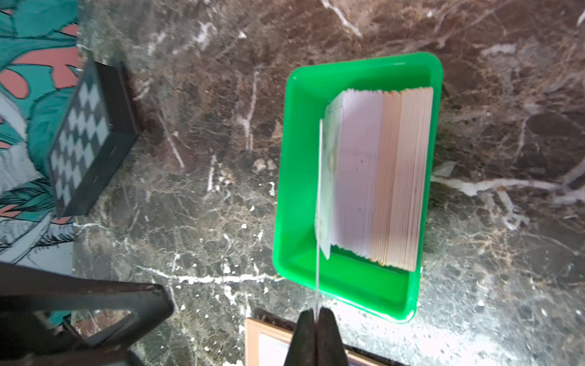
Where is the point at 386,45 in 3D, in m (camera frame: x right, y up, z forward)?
(0.066, 0.089, 0.171)

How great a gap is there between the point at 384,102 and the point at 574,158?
0.319 ft

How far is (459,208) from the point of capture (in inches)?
5.81

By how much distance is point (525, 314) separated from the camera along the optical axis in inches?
5.12

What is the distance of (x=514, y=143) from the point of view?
13.0 cm

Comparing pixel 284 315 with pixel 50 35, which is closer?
pixel 284 315

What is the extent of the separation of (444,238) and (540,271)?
0.153ft

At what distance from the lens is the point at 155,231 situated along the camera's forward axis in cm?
36.3

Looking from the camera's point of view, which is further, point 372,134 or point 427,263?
point 427,263

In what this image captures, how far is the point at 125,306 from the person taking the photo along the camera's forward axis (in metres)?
0.113

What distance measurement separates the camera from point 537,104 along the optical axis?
0.407 feet

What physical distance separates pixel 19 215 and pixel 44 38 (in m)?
0.318

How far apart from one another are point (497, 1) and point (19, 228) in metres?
0.758

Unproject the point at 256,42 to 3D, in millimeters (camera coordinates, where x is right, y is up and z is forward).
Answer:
(-33, 124, 245)

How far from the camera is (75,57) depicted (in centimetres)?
56.8

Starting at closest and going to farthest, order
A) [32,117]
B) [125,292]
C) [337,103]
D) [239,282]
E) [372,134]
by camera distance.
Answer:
[125,292], [372,134], [337,103], [239,282], [32,117]

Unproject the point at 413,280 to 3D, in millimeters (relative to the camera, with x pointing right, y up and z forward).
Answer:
(61, -46, 127)

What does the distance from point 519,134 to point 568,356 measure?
108 mm

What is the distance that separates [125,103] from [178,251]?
21.7cm

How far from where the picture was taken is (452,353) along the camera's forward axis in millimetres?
152

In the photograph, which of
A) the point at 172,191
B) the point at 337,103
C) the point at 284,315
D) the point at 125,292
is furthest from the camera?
the point at 172,191

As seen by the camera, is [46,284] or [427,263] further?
[427,263]

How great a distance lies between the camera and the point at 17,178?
20.51 inches
